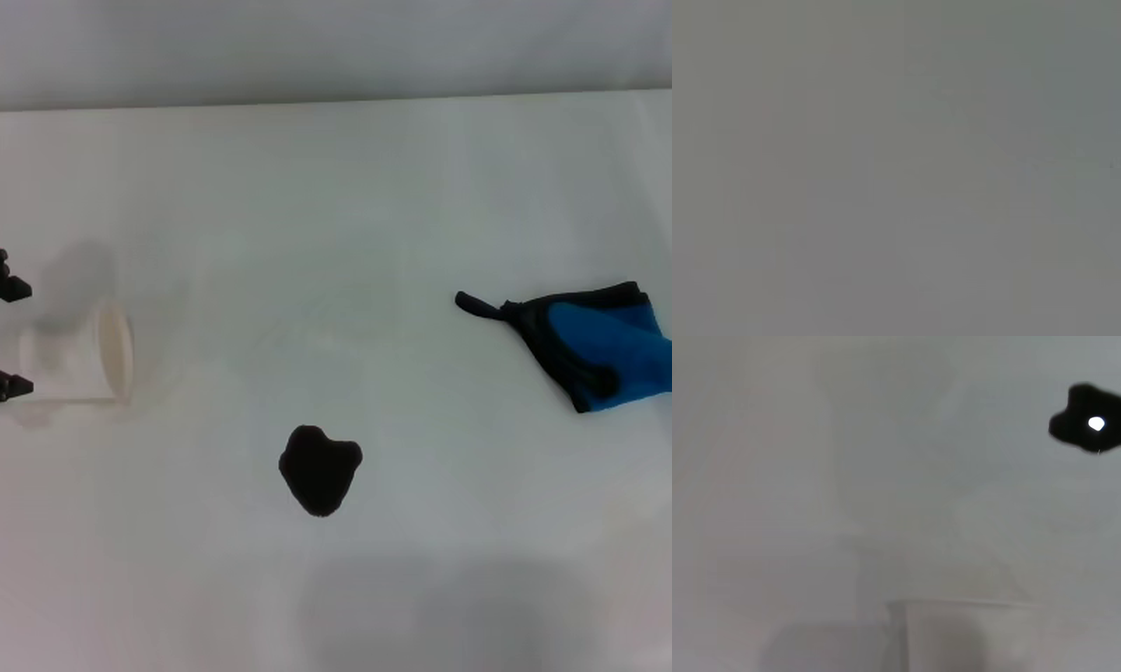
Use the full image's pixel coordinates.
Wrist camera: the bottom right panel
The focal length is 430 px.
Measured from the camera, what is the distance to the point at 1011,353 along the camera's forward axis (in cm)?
33.9

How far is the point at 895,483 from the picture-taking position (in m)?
0.318

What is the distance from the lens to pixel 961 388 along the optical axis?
336 mm

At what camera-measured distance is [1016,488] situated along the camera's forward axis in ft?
0.985

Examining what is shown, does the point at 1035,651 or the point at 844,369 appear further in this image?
the point at 844,369

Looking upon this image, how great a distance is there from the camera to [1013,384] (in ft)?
1.080

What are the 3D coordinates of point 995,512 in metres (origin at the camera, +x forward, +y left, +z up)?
(0.297, -0.072, -0.005)

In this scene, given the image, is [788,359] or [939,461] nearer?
[939,461]

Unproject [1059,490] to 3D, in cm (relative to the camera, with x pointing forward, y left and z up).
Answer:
(29.4, -11.5, 1.1)

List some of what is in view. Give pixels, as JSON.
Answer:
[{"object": "stain", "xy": [1087, 426]}]

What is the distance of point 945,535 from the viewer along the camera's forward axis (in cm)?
29.7

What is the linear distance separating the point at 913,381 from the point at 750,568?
0.192 metres

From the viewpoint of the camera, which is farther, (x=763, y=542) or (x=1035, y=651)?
(x=763, y=542)

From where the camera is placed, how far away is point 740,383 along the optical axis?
377mm

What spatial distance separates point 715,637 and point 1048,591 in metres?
0.226

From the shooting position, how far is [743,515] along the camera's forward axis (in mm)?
331

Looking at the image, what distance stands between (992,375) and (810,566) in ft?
0.663

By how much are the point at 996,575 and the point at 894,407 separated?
153 millimetres
